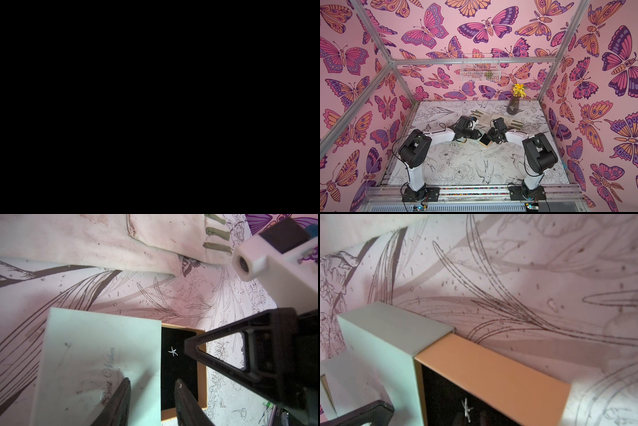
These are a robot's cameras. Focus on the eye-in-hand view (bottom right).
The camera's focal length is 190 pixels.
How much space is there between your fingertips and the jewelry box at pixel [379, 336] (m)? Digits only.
0.074
